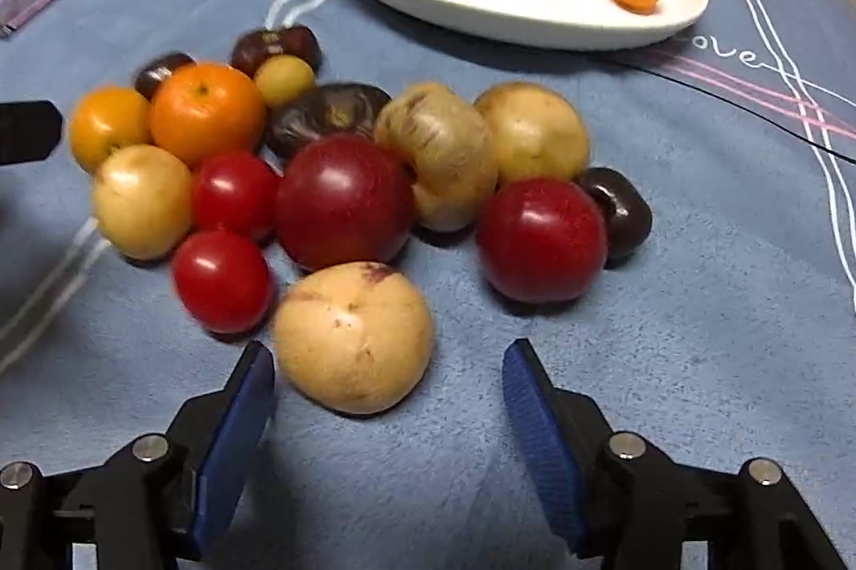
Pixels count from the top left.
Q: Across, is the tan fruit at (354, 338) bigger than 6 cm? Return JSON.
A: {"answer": false}
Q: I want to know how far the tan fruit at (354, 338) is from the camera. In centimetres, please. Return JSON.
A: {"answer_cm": 11.1}
